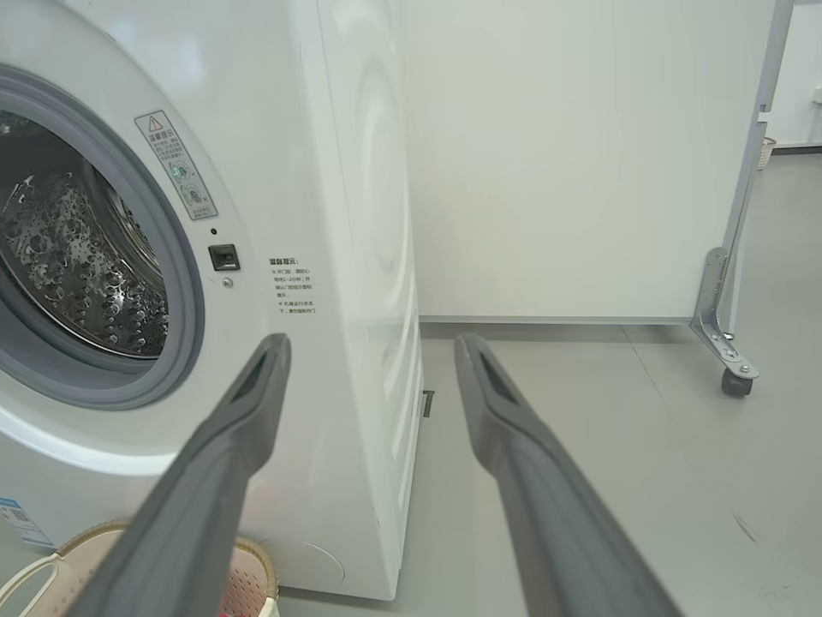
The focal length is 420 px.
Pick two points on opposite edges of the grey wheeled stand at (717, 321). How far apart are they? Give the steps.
True size ≈ 26.1 cm
Opposite edges: (704, 267), (735, 395)
Size in pixels = √((735 − 704)² + (395 − 267)²) = 132 px
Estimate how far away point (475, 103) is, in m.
0.768
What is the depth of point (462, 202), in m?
0.862
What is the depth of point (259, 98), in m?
0.259
